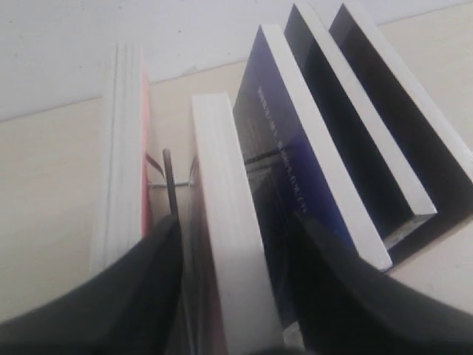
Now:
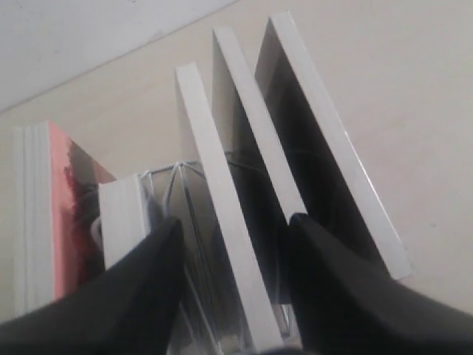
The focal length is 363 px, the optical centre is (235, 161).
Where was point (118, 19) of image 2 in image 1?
[163, 46]
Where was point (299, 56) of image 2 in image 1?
[373, 31]
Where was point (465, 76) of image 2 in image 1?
[472, 138]
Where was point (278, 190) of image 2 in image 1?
[369, 121]
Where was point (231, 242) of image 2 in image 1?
[325, 159]
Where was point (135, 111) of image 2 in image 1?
[163, 129]
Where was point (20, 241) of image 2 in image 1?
[113, 127]
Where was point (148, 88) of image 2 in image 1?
[177, 112]
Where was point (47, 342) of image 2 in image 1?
on the gripper
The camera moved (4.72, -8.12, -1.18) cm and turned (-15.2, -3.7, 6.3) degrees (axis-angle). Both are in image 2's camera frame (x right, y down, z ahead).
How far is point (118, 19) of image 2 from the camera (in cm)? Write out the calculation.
Match in image 1: (163, 46)
Lens distortion: small
With the camera's turn undone = (163, 46) rotated by (15.2, 3.7, -6.3) degrees = (160, -61)
Disparity in y = -61 - 19 = -80 px
Pixels from centre = -61 - 161 = -222 px
Depth = (focal length * move down - pixels from centre * move ahead) / disparity = (363 * (-8.12) - (-222) * (-1.18)) / (-80) = (-2947.56 - 261.96) / (-80) = -3209.52 / (-80) = 40.1 cm
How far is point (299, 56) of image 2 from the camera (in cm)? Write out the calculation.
Match in image 1: (373, 31)
Lens distortion: small
With the camera's turn undone = (373, 31) rotated by (15.2, 3.7, -6.3) degrees = (401, -118)
Disparity in y = -118 - 56 = -174 px
Pixels from centre = -118 - 161 = -279 px
Depth = (focal length * move down - pixels from centre * move ahead) / disparity = (363 * (-8.12) - (-279) * (-1.18)) / (-174) = (-2947.56 - 329.22) / (-174) = -3276.78 / (-174) = 18.8 cm
